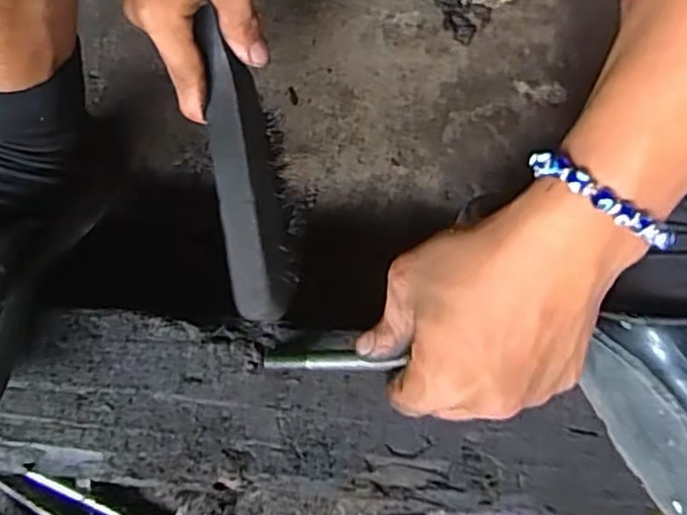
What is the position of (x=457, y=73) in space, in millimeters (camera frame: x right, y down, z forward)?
(93, -153, 547)

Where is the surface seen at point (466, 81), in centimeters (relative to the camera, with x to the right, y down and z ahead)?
(10.0, -14.6, 54.8)

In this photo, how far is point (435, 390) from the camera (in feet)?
0.950

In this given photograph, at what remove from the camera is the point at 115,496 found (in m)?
0.447

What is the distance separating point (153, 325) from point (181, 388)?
1.54 inches

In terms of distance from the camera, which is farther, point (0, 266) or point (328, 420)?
point (328, 420)

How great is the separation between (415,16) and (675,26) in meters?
0.326

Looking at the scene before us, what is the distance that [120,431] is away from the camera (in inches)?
14.52

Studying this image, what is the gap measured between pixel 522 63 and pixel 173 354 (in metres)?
0.375

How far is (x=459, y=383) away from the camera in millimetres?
284

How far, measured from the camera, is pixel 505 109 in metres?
0.547

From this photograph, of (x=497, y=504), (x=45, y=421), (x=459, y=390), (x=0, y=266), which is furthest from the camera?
(x=497, y=504)

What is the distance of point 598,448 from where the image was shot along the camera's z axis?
409 mm

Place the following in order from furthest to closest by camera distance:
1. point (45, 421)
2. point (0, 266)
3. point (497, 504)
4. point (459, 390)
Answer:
point (497, 504), point (45, 421), point (0, 266), point (459, 390)

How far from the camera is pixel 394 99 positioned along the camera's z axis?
533 mm

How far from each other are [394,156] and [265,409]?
236mm

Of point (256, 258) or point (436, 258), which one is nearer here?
point (436, 258)

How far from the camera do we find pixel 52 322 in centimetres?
37.0

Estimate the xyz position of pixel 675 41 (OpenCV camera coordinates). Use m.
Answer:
(0.120, -0.079, 0.250)

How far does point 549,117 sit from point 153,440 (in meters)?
0.394

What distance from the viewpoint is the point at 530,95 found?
0.555 m

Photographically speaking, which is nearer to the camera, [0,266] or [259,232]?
[0,266]

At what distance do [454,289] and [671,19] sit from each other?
13.0cm
